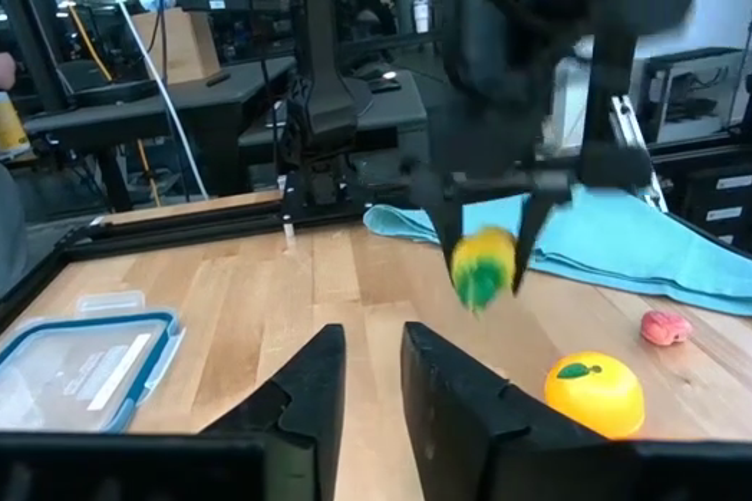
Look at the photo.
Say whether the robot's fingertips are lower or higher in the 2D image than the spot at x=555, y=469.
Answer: The robot's fingertips are higher in the 2D image.
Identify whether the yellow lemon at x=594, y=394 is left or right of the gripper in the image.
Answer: The yellow lemon at x=594, y=394? right.
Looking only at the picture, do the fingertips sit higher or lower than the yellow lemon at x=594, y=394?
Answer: In the picture, the fingertips appear higher than the yellow lemon at x=594, y=394.
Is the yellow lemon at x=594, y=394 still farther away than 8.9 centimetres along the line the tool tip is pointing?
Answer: Yes
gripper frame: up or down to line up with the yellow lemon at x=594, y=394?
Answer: Move the gripper down.
